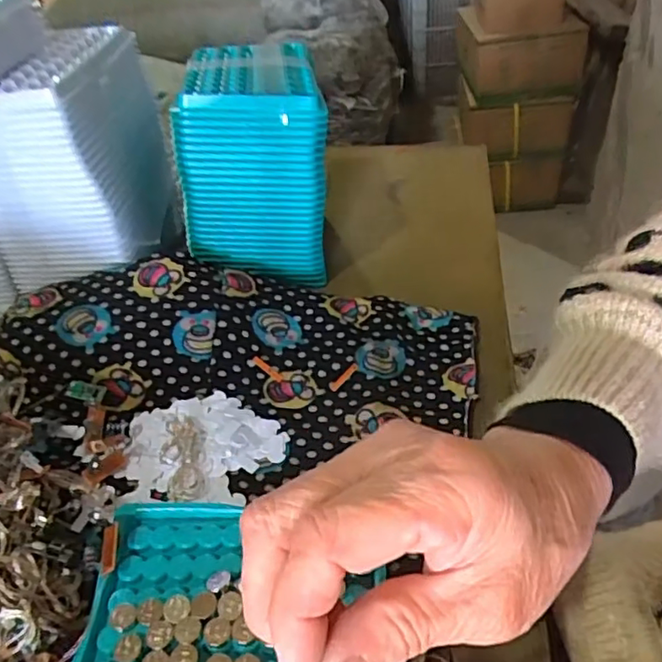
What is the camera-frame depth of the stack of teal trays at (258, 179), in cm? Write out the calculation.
Edges: (249, 44), (249, 270)
True size across the view ≈ 16.6 cm
Size in pixels = 270 - 44 = 226 px
Focal length ≈ 600 px
Depth = focal length * true size / size in pixels = 600 * 16.6 / 226 = 44.1 cm
